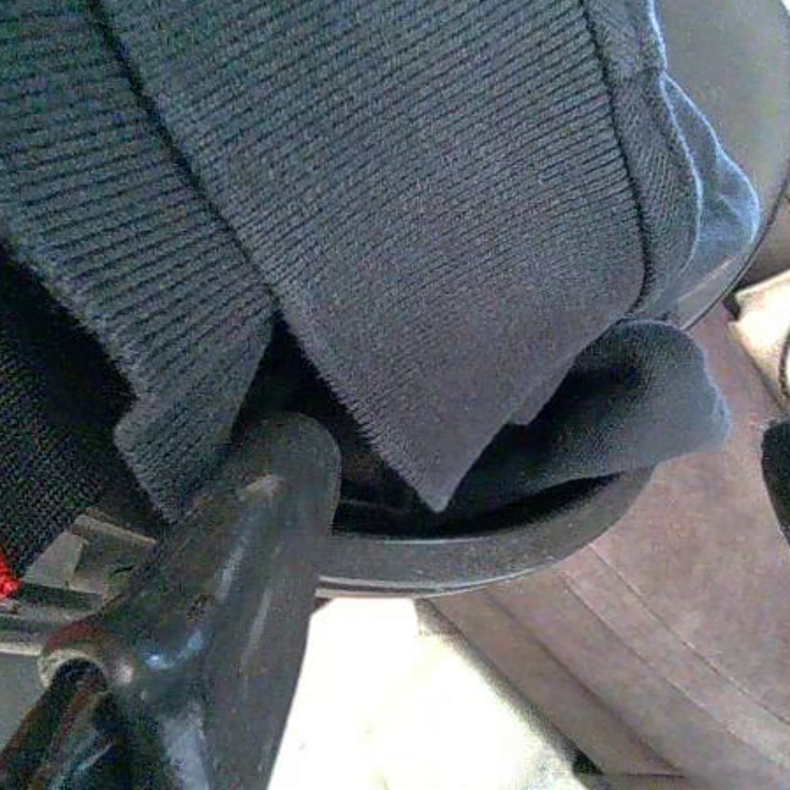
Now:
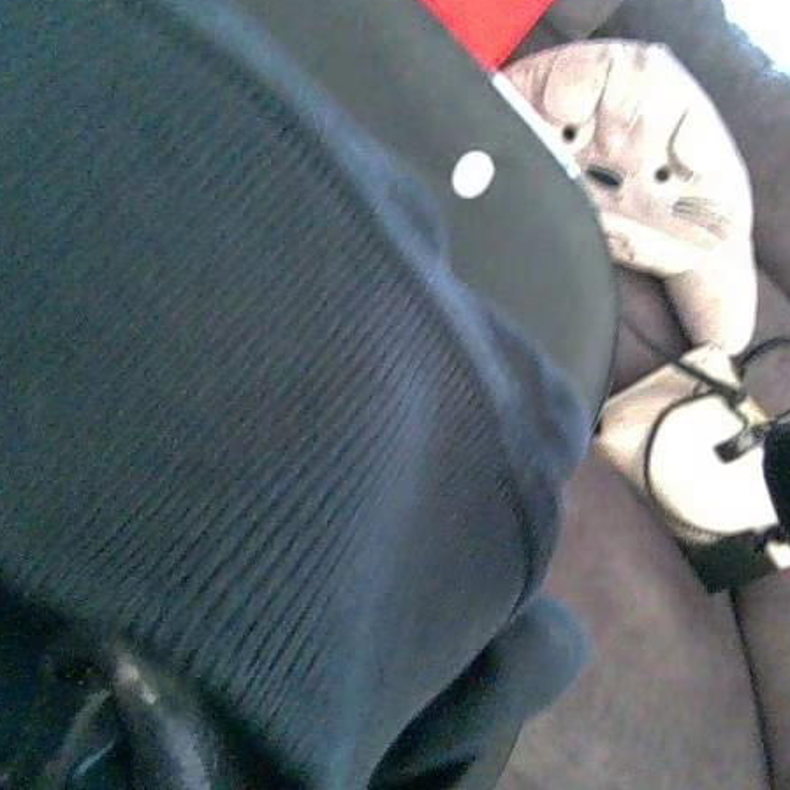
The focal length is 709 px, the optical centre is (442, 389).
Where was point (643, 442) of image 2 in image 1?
[784, 331]
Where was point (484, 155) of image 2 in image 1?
out of view
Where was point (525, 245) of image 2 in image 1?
[700, 63]
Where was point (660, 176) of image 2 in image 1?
out of view
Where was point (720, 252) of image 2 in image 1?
out of view
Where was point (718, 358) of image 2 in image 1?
out of view
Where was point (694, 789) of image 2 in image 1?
[781, 672]
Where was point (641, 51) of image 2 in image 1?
out of view
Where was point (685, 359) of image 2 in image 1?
out of view
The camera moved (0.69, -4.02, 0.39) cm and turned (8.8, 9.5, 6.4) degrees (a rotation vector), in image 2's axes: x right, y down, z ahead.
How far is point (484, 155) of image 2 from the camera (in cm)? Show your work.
Match in image 1: out of view, so can't triangulate
Depth ≈ 38.2 cm
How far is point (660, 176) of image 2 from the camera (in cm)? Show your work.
Match in image 1: out of view, so can't triangulate
Depth ≈ 83.2 cm
